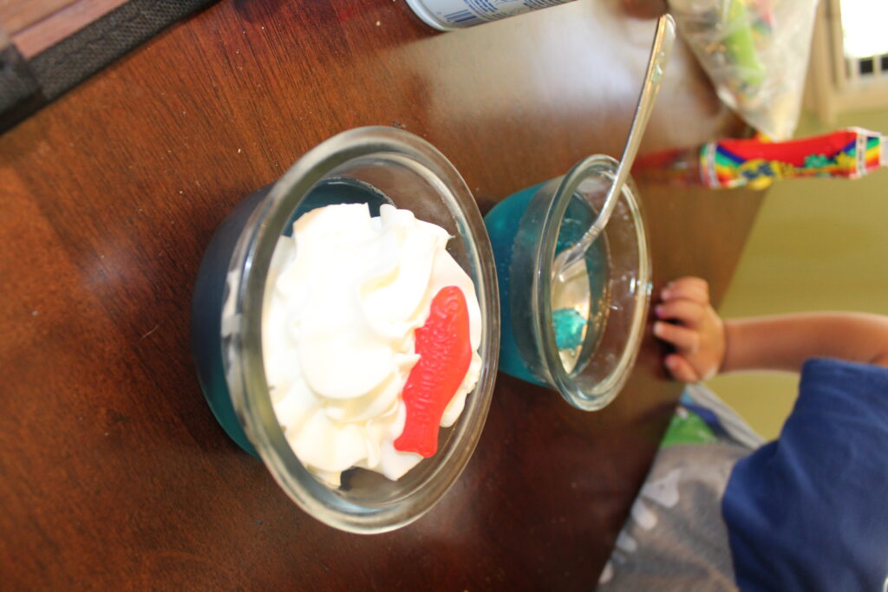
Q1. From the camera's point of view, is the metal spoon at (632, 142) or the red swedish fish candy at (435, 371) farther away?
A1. metal spoon

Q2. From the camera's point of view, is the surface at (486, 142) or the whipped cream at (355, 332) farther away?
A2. surface at (486, 142)

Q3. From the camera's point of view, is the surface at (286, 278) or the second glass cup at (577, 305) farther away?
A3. second glass cup at (577, 305)

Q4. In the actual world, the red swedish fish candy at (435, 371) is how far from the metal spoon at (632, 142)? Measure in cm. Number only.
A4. 12.4

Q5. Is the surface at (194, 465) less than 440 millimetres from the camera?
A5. Yes

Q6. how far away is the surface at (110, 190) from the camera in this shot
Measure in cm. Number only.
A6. 20.9

